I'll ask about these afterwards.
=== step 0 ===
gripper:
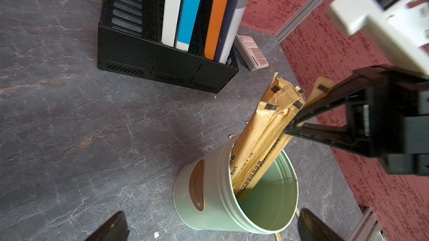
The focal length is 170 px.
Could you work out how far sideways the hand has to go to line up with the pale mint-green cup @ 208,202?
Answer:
Left: 0.5 cm
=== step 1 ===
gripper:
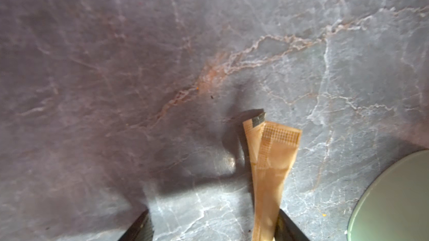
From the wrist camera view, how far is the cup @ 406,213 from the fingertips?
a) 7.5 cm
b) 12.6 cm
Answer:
b
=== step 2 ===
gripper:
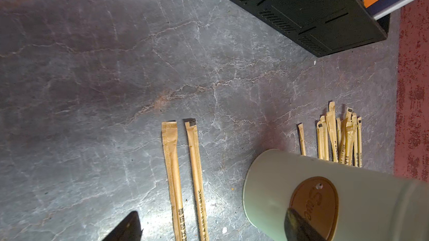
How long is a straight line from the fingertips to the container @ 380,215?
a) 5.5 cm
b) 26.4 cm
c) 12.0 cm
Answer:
c
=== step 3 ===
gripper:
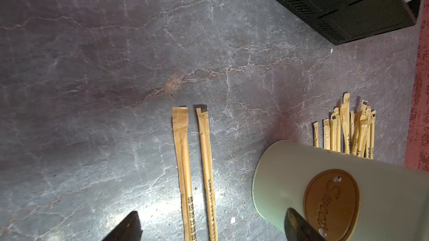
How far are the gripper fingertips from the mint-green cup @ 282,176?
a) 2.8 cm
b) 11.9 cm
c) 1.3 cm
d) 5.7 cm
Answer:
b
